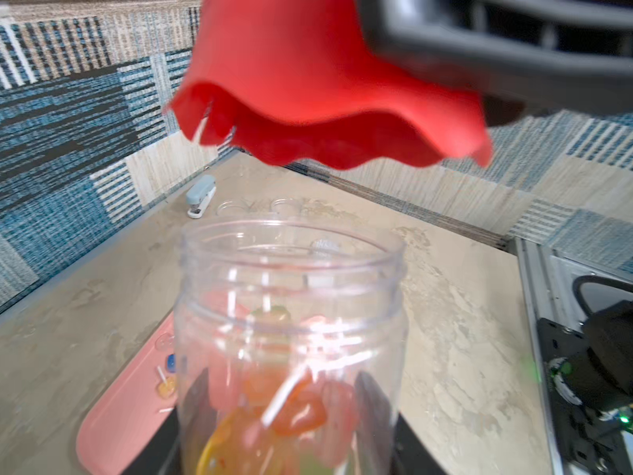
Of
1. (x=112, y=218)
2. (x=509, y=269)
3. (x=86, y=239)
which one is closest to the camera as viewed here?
(x=86, y=239)

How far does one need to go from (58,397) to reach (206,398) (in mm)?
398

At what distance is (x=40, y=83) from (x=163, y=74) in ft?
0.675

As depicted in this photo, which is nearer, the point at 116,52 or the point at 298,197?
the point at 116,52

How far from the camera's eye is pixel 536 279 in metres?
0.557

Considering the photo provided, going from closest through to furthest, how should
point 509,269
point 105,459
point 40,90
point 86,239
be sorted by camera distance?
point 105,459, point 40,90, point 86,239, point 509,269

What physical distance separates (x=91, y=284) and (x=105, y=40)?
36.2 cm

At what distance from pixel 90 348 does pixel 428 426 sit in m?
0.455

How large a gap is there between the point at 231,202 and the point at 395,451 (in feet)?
1.872

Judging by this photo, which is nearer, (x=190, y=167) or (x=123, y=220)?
(x=123, y=220)

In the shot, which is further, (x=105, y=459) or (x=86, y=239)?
(x=86, y=239)

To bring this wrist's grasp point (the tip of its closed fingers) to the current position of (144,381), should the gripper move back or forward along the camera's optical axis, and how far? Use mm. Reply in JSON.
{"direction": "forward", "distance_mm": 226}

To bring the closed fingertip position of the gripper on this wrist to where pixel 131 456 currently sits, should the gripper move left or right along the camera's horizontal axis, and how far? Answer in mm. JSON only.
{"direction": "left", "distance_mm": 191}

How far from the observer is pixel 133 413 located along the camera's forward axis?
29.7cm

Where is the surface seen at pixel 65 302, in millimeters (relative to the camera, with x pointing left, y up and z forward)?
(388, -94, 372)

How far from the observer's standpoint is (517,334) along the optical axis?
0.467 m

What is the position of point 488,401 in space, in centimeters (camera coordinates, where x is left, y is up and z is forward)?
(-22.6, -20.4, 38.7)

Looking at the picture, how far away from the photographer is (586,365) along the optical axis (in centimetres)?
37.5

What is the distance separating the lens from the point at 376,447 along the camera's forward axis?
0.065 metres

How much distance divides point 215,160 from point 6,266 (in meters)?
0.461

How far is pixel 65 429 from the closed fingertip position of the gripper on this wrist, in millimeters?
367

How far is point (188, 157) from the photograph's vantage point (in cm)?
60.9

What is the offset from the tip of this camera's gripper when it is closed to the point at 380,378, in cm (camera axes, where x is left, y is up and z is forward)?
(-5.1, -3.8, 8.6)

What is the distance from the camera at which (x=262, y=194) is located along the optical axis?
0.617m

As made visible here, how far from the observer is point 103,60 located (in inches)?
14.83

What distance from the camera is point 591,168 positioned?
0.516 meters

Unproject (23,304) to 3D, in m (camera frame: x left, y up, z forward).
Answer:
(0.452, -0.098, 0.364)
